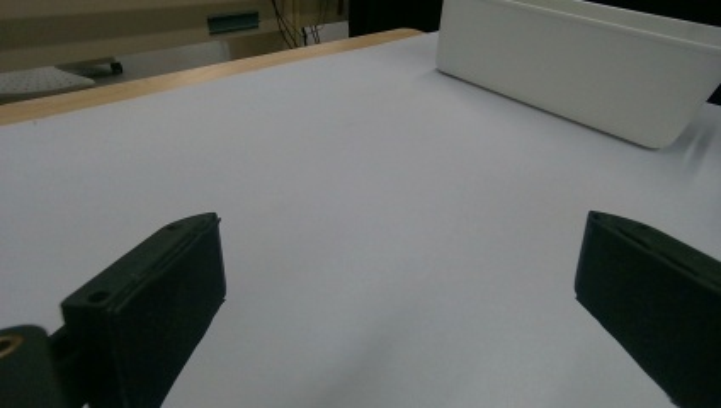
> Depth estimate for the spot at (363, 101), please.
0.381 m
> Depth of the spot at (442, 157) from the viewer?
0.306 m
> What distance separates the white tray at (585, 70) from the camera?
0.345 m
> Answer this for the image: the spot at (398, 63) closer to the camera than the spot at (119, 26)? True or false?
true
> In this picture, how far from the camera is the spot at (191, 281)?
0.077 m
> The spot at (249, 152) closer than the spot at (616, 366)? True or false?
false
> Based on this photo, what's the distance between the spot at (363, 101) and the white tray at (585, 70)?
0.214 m
